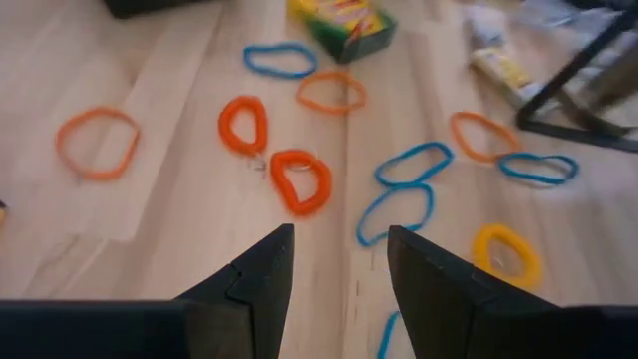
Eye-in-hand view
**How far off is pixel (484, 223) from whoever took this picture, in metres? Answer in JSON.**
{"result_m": 0.256}

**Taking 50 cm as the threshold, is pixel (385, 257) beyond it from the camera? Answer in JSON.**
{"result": false}

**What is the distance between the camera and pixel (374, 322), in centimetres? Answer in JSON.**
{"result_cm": 20.5}

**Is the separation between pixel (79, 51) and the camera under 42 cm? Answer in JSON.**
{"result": true}

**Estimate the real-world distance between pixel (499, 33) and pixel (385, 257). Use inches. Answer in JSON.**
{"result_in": 11.8}

